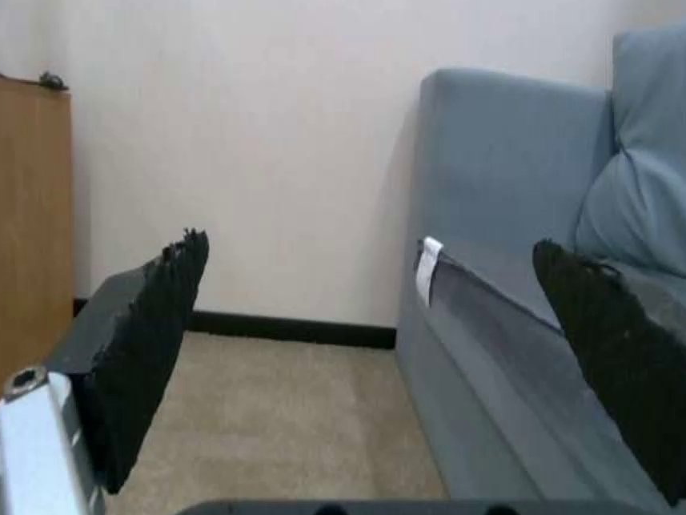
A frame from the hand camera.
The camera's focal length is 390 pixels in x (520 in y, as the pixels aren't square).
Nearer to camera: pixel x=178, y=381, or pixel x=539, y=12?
Pixel x=178, y=381.

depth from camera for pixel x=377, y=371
Approximately 1015 mm.

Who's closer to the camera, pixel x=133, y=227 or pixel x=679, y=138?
Pixel x=679, y=138.

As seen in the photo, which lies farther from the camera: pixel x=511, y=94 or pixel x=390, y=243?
Pixel x=390, y=243.

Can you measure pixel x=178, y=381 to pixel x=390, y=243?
Approximately 590 mm.

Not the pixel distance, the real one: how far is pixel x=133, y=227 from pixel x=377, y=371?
Approximately 688 mm.

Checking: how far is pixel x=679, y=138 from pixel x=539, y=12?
Approximately 441 mm.

